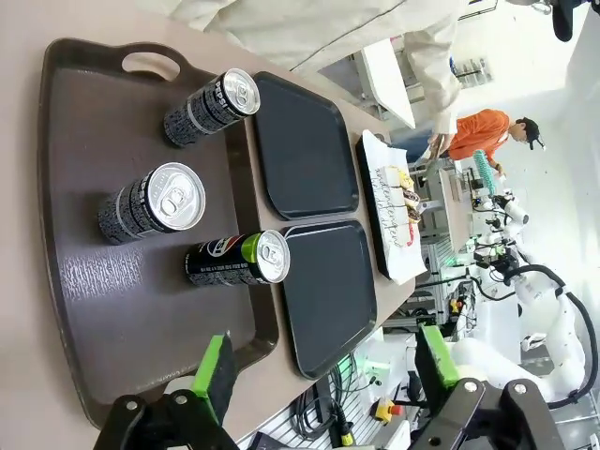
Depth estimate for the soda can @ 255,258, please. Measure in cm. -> Around 30.5 centimetres.
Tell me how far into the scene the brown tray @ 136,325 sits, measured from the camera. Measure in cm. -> Around 31.3 centimetres.
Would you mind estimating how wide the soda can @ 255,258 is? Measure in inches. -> Around 1.9 inches.
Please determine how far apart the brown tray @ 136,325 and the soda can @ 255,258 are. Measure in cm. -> Around 14.7 centimetres.
